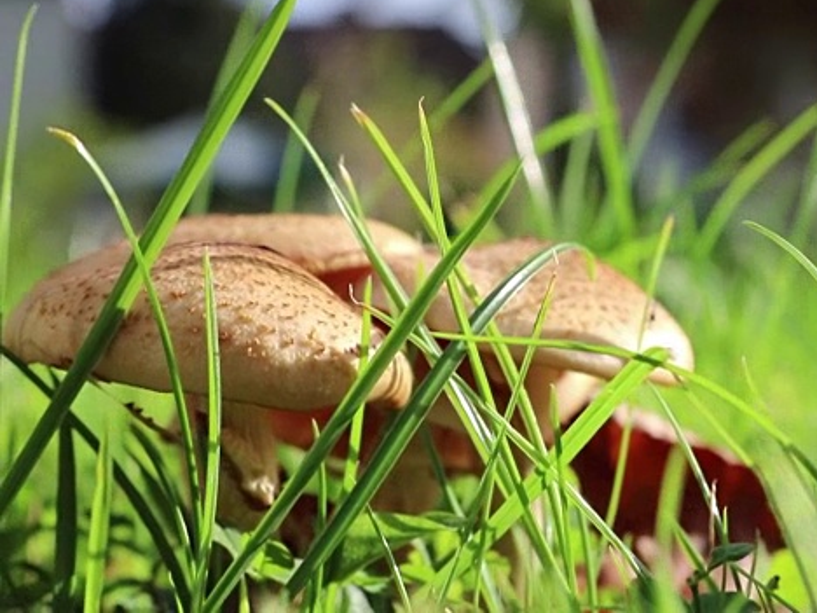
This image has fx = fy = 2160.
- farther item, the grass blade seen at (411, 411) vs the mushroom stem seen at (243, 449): mushroom stem
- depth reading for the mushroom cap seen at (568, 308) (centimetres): 37.8
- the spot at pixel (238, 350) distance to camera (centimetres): 33.3
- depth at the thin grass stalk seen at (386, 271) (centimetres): 31.9
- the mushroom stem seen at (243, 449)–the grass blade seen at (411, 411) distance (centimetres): 8.1
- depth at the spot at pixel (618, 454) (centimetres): 44.5
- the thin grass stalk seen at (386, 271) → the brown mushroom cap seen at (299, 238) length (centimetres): 7.2
